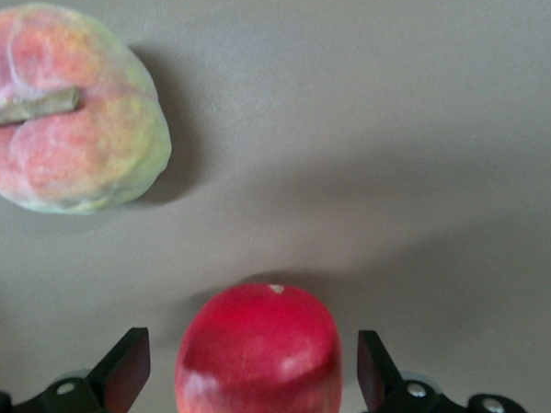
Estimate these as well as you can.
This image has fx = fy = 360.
the pomegranate at <258, 357> z distance from camera: 13.6 centimetres
distance between the pomegranate at <258, 357> and the spot at <221, 309>: 2.6 centimetres
depth of the spot at <243, 221>: 18.9 centimetres
how much farther the spot at <332, 292> is than the spot at <263, 301>: 4.2 centimetres
